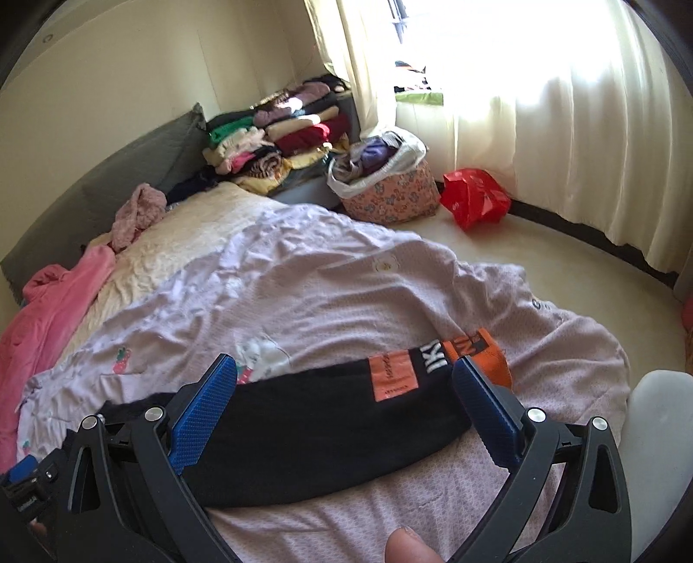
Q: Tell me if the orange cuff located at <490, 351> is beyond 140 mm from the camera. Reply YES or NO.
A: YES.
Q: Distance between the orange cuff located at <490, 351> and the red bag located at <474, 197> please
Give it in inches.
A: 44.3 in
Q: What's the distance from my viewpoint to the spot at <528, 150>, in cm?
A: That's 91.1 cm.
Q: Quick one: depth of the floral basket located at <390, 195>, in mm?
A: It's about 1294 mm away.
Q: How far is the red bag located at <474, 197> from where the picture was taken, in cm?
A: Estimated at 110.6 cm.
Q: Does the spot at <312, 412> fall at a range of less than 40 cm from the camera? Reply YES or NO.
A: YES.
